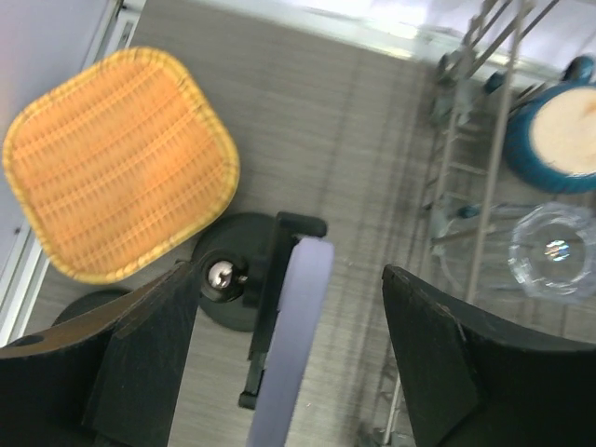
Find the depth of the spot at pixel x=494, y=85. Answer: 0.27m
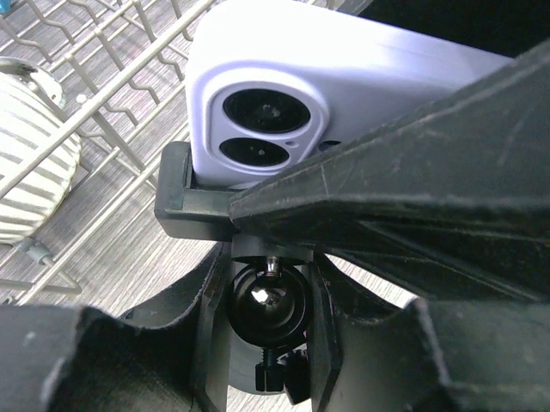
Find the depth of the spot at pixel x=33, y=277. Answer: 0.27m
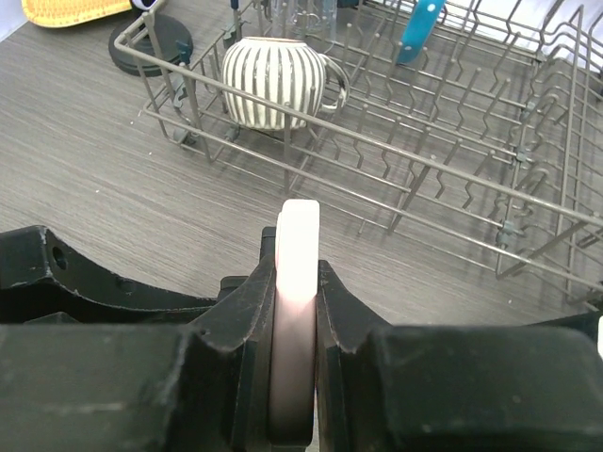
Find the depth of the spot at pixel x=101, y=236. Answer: 0.38m
